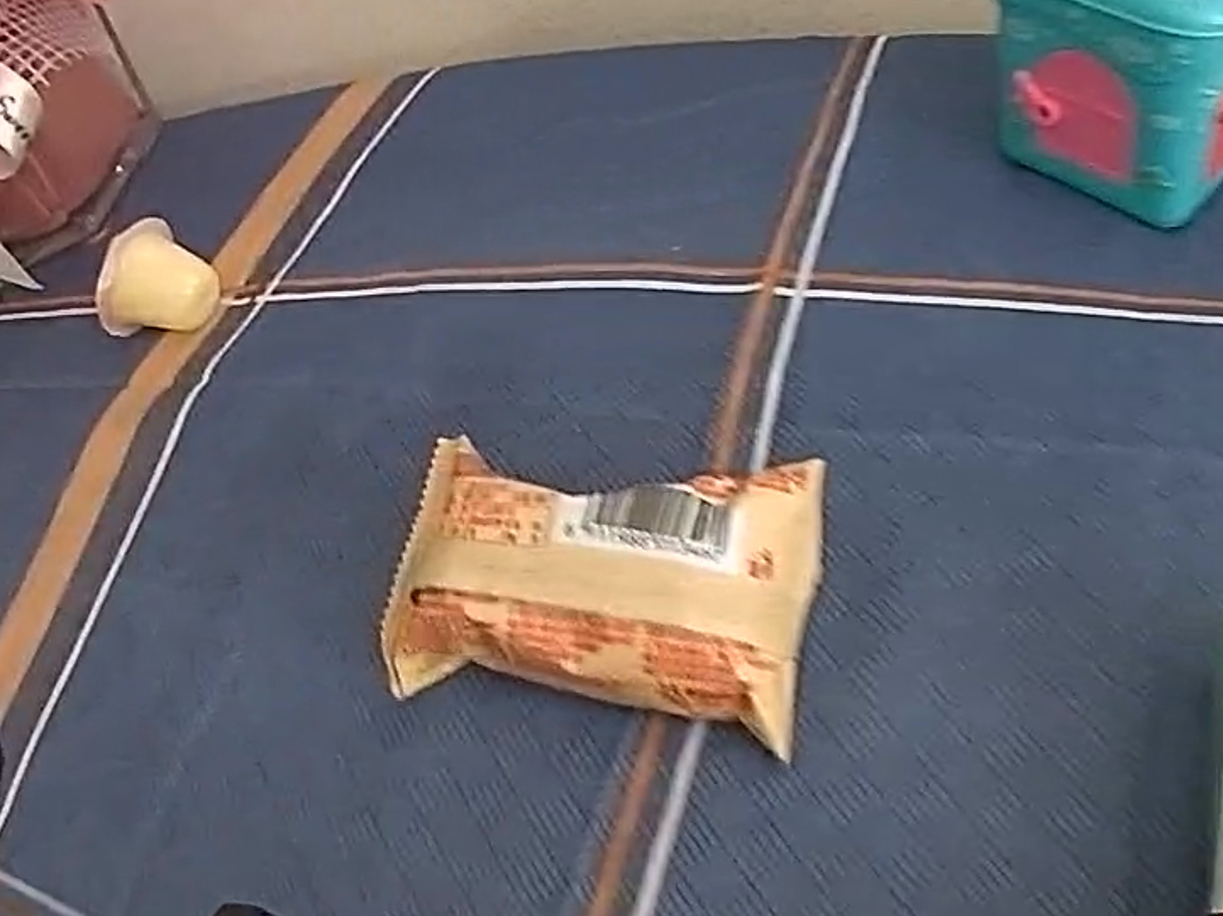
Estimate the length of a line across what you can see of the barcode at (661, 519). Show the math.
True size ~ 3.6 cm
Edges: (563, 504), (732, 531)
Size in pixels = sqrt((732 - 563)**2 + (531 - 504)**2) = 171 px
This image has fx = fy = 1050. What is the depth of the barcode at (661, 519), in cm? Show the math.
Depth = focal length * true size / size in pixels = 1050 * 3.6 / 171 = 22.1 cm
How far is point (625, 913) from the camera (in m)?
0.213
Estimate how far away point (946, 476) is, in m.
0.250
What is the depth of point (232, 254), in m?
0.367
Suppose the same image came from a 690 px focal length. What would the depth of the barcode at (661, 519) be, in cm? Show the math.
Depth = focal length * true size / size in pixels = 690 * 3.6 / 171 = 14.5 cm
